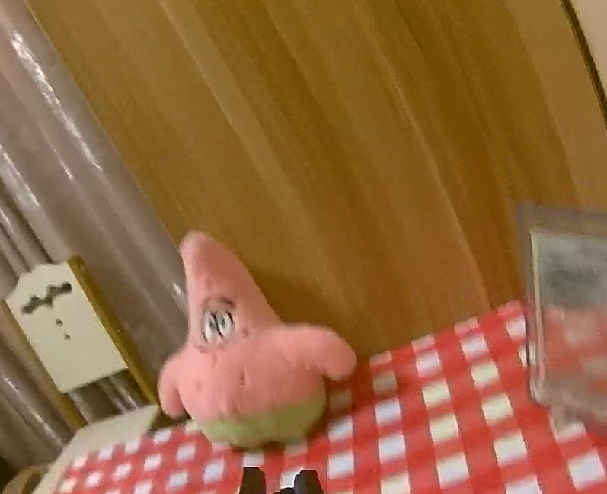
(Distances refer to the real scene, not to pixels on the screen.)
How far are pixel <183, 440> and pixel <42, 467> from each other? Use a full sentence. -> Measured in 3D, the distance from pixel <183, 440> to pixel <42, 467> is 166.0 cm.
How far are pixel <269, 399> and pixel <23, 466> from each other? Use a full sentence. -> Measured in 3D, the distance from pixel <269, 399> to pixel <23, 466> is 204.1 cm.
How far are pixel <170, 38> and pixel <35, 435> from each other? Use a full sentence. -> Measured in 3D, the distance from pixel <170, 38> to pixel <35, 435> is 189.4 cm.
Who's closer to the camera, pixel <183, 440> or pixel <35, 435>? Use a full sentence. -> Pixel <183, 440> and pixel <35, 435> differ in depth, and the closer of them is pixel <183, 440>.
